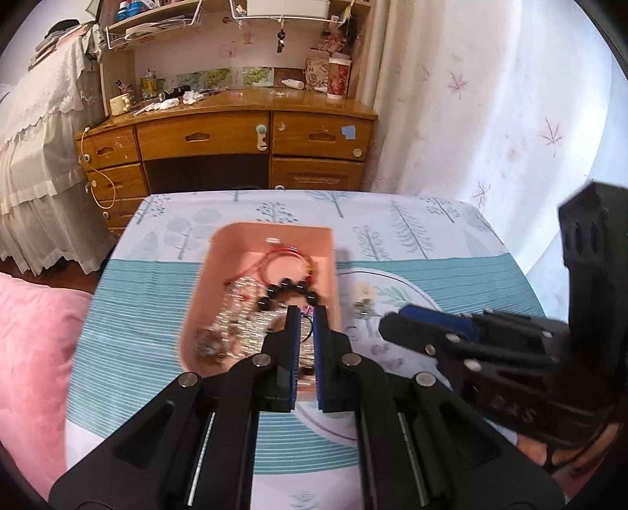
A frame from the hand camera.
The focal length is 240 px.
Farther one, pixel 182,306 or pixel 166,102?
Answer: Pixel 166,102
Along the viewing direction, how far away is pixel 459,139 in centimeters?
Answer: Approx. 42 cm
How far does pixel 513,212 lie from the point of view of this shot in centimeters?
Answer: Approx. 33 cm
